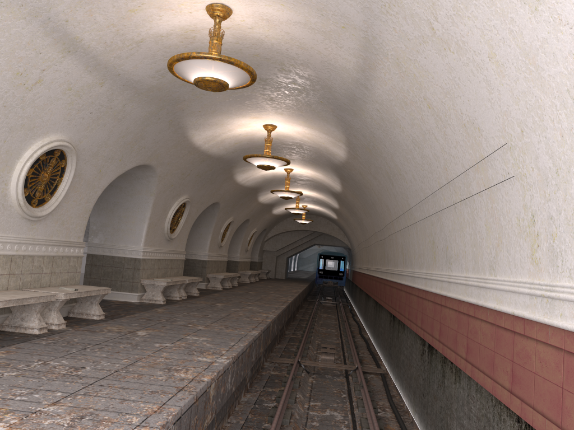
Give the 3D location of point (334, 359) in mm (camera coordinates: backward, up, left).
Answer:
(-12308, -3588, -1187)

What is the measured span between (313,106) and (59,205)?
435 centimetres

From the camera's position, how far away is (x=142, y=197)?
36.1 ft

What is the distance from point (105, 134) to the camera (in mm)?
7734

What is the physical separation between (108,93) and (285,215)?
2101 cm

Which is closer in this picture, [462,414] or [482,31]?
[482,31]

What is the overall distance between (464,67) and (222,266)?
16.7m

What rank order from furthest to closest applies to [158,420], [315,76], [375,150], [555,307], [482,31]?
[375,150]
[315,76]
[158,420]
[482,31]
[555,307]

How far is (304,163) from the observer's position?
13.9m

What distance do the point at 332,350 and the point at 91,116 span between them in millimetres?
7612

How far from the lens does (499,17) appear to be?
9.74 ft

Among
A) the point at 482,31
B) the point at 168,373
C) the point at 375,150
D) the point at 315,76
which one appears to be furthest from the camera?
the point at 375,150

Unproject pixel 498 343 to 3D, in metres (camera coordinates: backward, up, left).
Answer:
(-3.96, -1.03, -1.68)

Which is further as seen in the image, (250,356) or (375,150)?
(375,150)

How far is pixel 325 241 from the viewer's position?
31781mm

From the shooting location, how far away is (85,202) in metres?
8.28

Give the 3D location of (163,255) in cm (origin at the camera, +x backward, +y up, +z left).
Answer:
(-1261, -103, 312)

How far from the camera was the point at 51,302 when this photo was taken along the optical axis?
22.6ft

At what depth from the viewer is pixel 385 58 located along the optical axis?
502cm

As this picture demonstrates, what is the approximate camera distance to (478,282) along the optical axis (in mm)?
4549

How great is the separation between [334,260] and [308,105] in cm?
2813

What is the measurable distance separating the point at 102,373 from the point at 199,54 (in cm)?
331

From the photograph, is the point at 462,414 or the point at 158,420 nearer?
the point at 158,420
